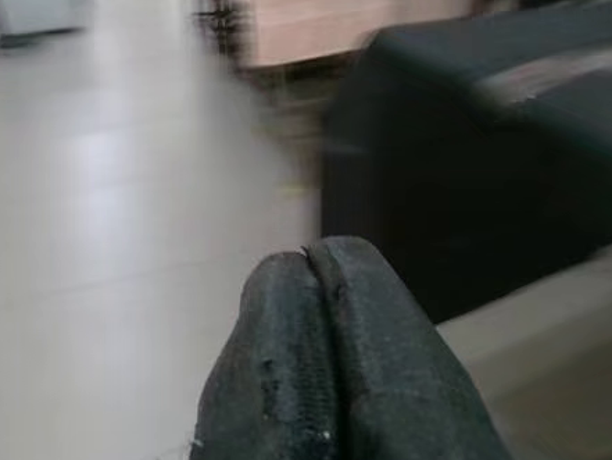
Prompt: What distance separates pixel (593, 173) from the camera?
A: 11.9 inches
B: 23.6 inches
C: 8.5 inches
D: 16.8 inches
Response: D

Prompt: Checking: how far is pixel (414, 345) from my camera right now?
A: 3.9 inches
B: 2.7 inches
Response: B

Prompt: What's the range from the camera to pixel (442, 363)?
A: 0.3 inches
B: 0.6 inches
C: 1.3 inches
D: 2.7 inches
Response: D

